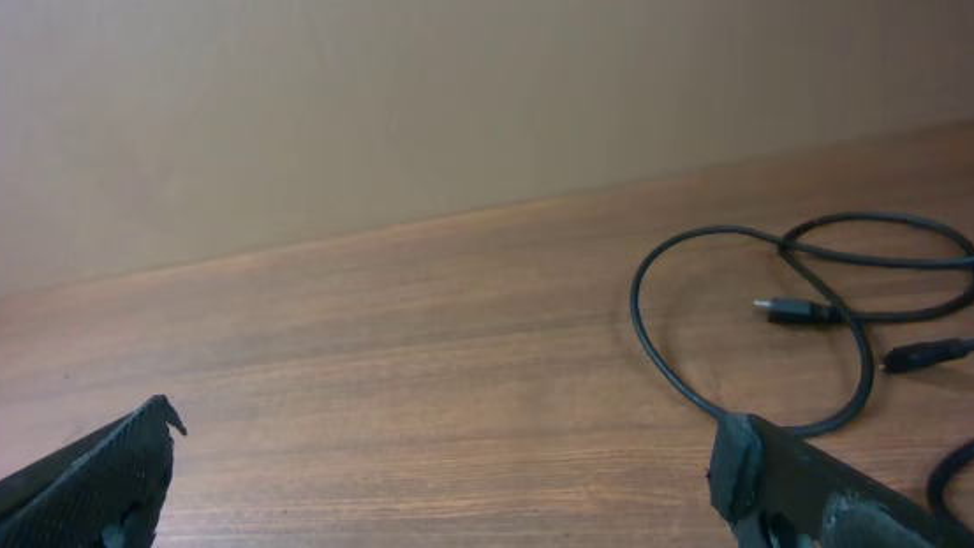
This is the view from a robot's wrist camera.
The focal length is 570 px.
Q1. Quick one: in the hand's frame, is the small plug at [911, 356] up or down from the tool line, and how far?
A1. 0.117 m down

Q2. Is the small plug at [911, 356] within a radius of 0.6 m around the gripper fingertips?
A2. yes

